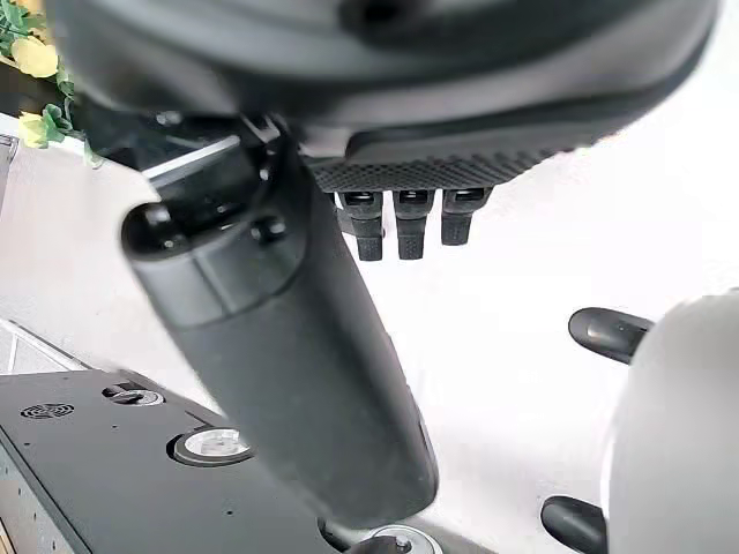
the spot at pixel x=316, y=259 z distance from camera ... 0.067 m
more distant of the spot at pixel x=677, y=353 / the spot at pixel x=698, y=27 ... the spot at pixel x=677, y=353
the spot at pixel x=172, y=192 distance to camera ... 0.058 m
